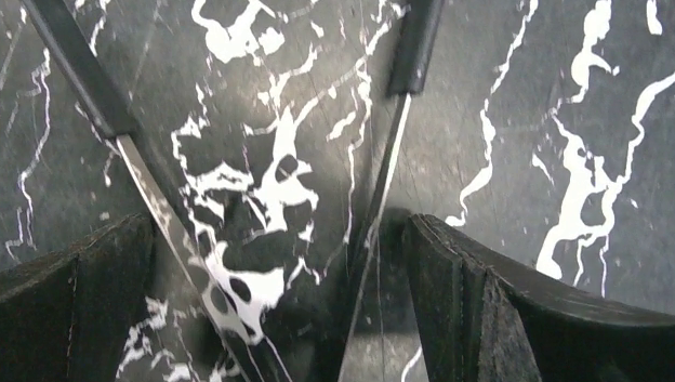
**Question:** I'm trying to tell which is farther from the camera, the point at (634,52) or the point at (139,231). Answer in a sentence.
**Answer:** I think the point at (634,52).

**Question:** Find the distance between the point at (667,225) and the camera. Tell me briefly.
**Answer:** About 17 centimeters from the camera.

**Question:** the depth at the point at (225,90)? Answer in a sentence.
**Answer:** It's roughly 15 centimeters from the lens.

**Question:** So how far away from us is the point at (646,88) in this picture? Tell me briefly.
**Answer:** Estimated at 17 centimeters.

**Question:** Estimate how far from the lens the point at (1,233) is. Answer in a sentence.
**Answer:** The depth is 14 centimeters.

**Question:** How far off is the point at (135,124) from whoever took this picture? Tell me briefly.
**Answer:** Roughly 15 centimeters from the viewpoint.

